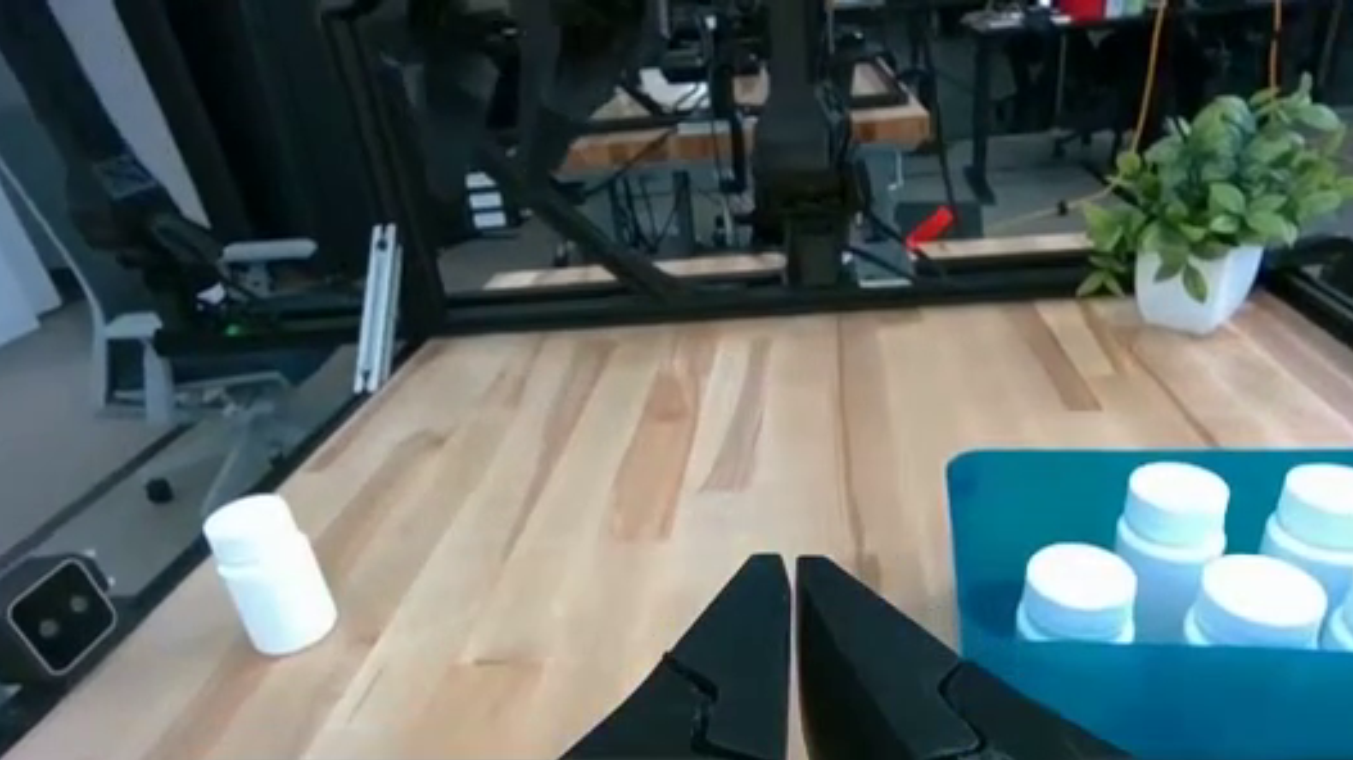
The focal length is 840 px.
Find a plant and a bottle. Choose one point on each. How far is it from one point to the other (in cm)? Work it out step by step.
Plant: pixel (1236, 178), depth ≈ 56.3 cm
Bottle: pixel (265, 563), depth ≈ 38.3 cm
Offset across the image ≈ 60.7 cm
Depth offset = 56.3 - 38.3 = 18.0 cm
Distance = √(offset across the image² + depth offset²) = √(60.7² + 18.0²) = 63.3 cm
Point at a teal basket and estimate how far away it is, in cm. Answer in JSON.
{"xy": [1184, 704], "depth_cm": 27.6}
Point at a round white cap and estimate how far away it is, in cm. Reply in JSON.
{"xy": [1338, 501], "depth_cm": 31.5}
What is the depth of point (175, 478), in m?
2.38
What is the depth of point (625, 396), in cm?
63.0
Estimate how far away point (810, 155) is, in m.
0.66
